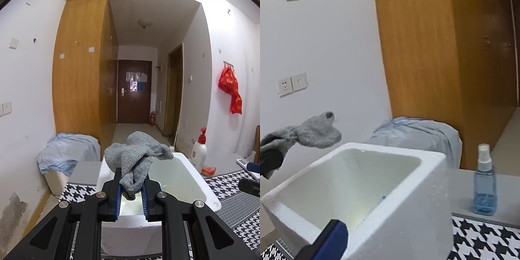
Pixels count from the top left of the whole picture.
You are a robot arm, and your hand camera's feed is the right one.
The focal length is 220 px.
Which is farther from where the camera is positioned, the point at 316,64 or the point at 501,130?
the point at 501,130

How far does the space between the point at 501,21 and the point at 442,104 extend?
1.735 meters

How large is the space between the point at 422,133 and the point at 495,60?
129.2 cm

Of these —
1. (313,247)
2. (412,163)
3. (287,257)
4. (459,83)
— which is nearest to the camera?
(313,247)

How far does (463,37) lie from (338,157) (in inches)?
51.37

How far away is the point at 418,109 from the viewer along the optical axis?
1.583 meters

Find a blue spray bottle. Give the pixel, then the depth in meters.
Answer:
(485,183), 0.325 meters

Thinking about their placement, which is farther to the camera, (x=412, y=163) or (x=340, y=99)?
(x=340, y=99)

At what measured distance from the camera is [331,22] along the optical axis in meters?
1.229

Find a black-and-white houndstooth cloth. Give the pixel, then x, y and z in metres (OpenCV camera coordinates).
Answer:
[496, 259], at (0.144, 0.184, 0.246)

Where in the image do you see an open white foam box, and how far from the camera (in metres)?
(399, 237), 0.179 metres

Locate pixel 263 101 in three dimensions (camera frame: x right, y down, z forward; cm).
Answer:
(-64.2, -16.1, 97.6)

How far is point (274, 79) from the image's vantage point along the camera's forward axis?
3.317 feet

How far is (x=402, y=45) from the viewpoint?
1.471 m

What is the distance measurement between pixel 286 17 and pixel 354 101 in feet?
2.339

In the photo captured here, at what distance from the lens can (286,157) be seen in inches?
42.94

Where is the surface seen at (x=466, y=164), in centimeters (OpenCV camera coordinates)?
(54.8, 24.2, 149.4)

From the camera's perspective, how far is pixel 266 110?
0.990 m

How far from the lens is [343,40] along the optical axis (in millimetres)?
1319

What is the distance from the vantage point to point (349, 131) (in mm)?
1431

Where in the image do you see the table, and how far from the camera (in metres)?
(510, 187), 0.389 metres
